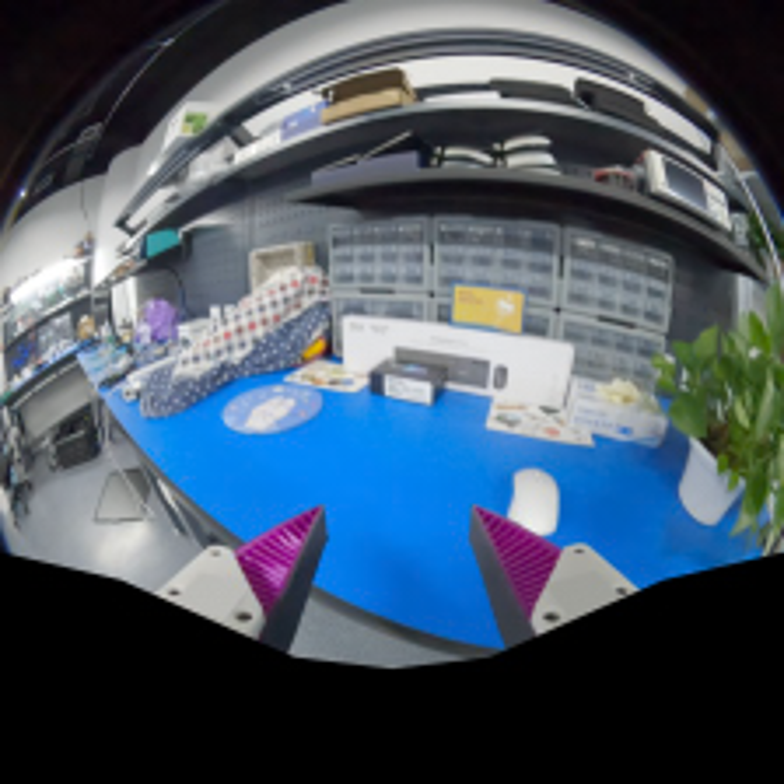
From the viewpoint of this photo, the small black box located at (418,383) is 596 mm away.
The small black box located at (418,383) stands 54 mm high.
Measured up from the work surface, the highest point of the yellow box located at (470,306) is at 220 mm.
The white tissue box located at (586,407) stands 68 mm high.
